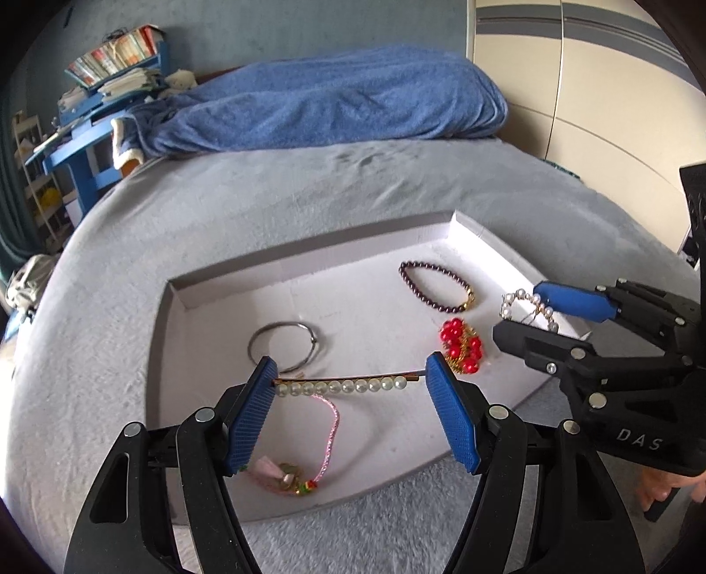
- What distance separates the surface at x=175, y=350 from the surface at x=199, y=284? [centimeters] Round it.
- Roughly 6 cm.
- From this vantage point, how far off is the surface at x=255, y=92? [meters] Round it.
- Roughly 0.71 m.
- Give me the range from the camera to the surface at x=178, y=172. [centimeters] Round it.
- Roughly 56 cm.
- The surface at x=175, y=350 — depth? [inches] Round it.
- Roughly 7 in.
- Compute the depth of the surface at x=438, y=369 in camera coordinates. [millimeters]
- Roughly 101 mm.
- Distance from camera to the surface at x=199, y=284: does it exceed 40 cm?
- No.
